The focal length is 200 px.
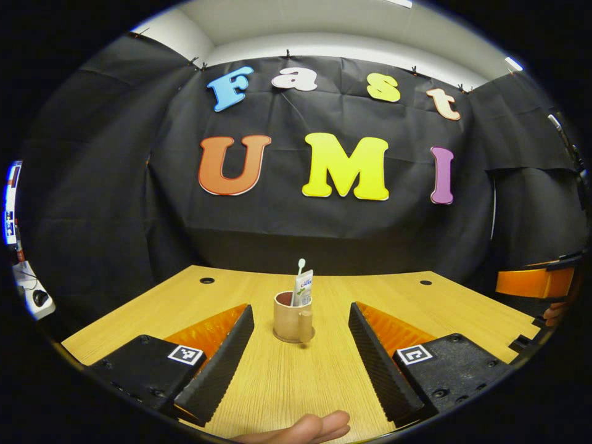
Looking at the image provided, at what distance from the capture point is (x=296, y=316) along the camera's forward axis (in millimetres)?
320

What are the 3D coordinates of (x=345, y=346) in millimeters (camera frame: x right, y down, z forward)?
(94, 276, 307)

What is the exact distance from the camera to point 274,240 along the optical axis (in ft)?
2.34

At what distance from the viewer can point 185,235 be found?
69.7 centimetres

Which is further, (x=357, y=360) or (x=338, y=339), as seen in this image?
(x=338, y=339)

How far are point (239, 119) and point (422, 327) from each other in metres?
1.03

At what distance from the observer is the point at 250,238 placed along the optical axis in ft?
2.33

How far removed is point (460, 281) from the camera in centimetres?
67.0

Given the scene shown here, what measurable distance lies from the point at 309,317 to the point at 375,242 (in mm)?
518

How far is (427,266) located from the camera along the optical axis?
739 mm

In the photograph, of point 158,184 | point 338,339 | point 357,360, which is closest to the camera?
point 357,360

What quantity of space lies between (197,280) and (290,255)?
1.156 ft

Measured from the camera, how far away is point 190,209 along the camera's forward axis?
2.270 feet

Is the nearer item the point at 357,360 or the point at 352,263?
the point at 357,360

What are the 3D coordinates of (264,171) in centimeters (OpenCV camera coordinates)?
(-12.0, -21.7, 71.3)

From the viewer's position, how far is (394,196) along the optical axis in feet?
2.36

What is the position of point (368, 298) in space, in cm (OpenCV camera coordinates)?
(21.7, 26.2, 52.4)

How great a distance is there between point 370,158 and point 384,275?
0.55 metres

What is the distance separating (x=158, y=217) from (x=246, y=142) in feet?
1.64

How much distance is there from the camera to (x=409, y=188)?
0.71 metres

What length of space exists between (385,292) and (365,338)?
0.57m

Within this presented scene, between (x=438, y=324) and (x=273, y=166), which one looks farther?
(x=273, y=166)

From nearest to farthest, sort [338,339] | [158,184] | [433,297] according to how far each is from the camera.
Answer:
1. [338,339]
2. [433,297]
3. [158,184]
